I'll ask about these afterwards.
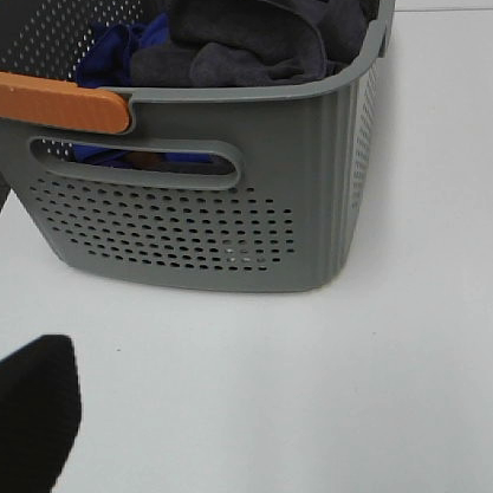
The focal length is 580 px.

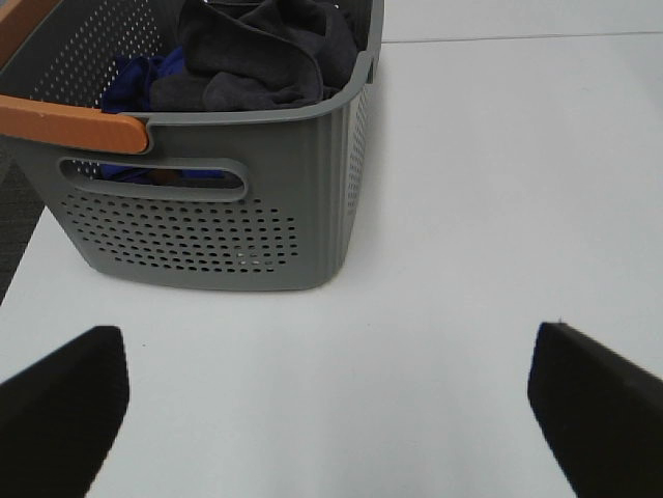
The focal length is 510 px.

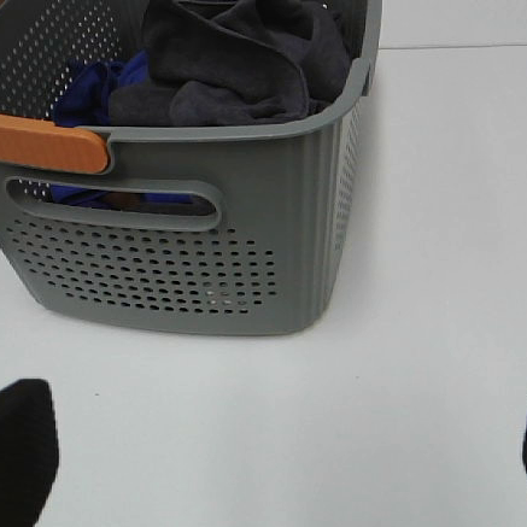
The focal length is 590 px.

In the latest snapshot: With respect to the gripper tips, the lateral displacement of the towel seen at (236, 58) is 4 cm to the left.
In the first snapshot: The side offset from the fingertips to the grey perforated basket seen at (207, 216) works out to 6 cm to the left.
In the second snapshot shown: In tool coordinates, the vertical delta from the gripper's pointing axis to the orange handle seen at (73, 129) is 2 cm up.
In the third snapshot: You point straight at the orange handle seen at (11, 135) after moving 13 cm to the left and 3 cm up.
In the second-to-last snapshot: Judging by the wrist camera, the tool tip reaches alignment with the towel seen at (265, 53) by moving up.
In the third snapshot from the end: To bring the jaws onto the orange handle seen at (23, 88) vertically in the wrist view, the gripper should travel 3 cm up.
